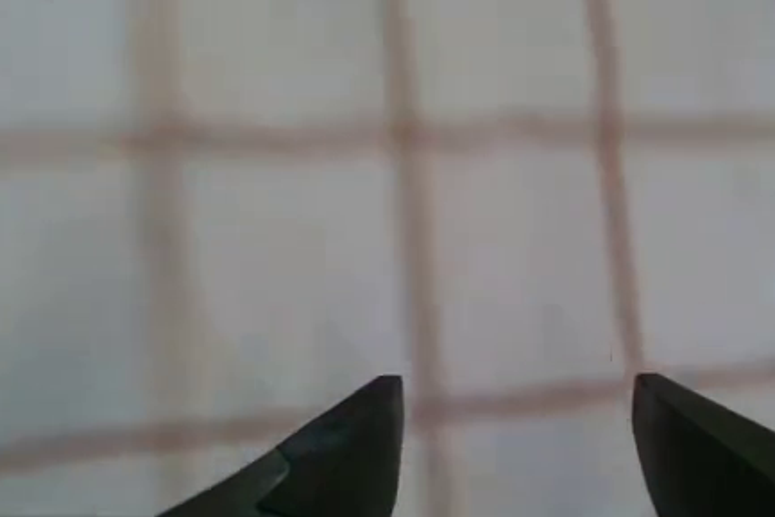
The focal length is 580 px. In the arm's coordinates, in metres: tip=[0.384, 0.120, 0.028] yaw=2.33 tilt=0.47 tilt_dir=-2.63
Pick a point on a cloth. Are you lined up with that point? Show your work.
Cloth: pixel (264, 195)
Where the gripper would land: (486, 398)
Error right in the picture ≈ -0.058 m
Error up in the picture ≈ 0.051 m
Picture right, in the arm's axes = (cos(yaw), sin(yaw)) = (cos(2.33), sin(2.33)) = (-0.688, 0.725)
Picture up, in the arm's axes = (-sin(yaw), cos(yaw)) = (-0.725, -0.688)
Move = error right * picture right + error up * picture up = -0.058 * (-0.688, 0.725) + 0.051 * (-0.725, -0.688) = (0.003, -0.077) m
Goal = tip + move = (0.384, 0.120) + (0.003, -0.077) = (0.387, 0.043) m
Distance to move = sqrt(0.003^2 + (-0.077)^2) = 0.077 m
Lined up (within 0.02 m)? 0.077 >= 0.02, so no
